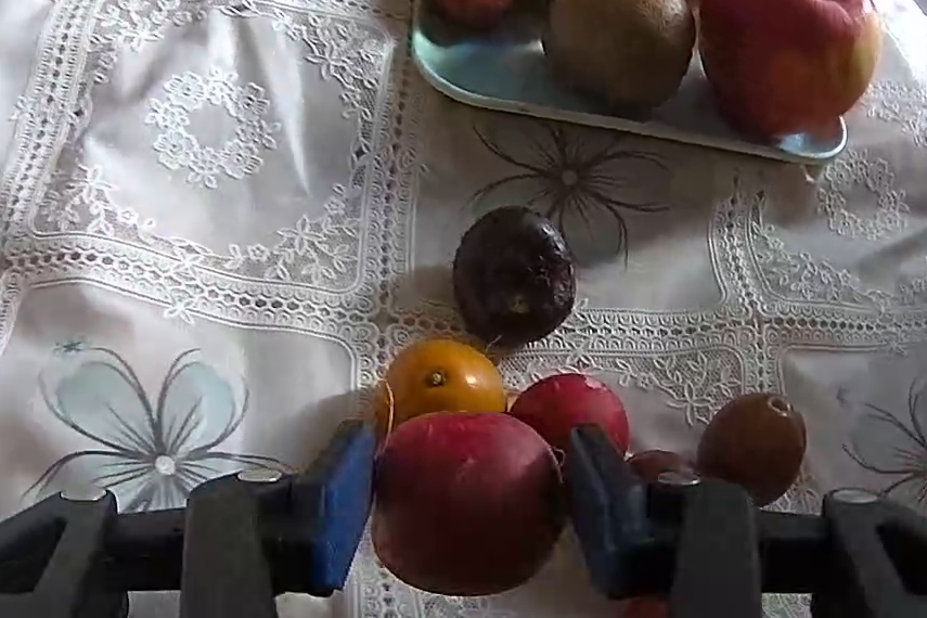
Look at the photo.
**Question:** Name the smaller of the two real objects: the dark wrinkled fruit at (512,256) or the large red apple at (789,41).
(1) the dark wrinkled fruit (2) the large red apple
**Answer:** (1) the dark wrinkled fruit

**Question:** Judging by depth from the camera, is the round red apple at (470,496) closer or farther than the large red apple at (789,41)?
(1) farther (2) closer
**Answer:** (2) closer

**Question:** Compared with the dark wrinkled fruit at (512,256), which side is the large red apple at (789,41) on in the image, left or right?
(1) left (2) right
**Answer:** (2) right

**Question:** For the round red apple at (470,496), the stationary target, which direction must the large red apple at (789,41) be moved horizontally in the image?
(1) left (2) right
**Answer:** (1) left

